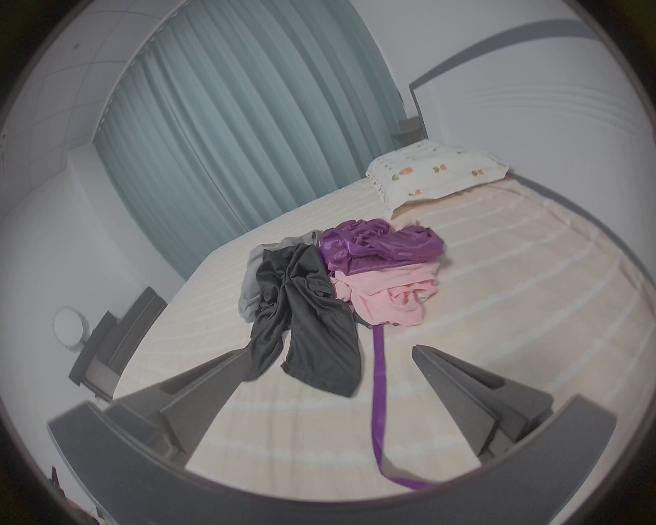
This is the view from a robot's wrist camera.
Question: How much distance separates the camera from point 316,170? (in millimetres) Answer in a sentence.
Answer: In this image, the depth of point 316,170 is roughly 1332 mm.

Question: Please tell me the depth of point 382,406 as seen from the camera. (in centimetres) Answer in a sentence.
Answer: Point 382,406 sits 18.4 cm from the camera.

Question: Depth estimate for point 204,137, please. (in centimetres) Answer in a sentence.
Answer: The camera is separated from point 204,137 by 114.7 cm.

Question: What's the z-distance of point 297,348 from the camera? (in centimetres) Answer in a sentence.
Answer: Along the camera's viewing axis, point 297,348 is 30.8 cm out.

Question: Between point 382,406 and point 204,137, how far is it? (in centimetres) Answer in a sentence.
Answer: Point 204,137 and point 382,406 sit about 196.3 cm from each other.

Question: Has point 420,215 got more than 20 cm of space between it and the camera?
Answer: Yes

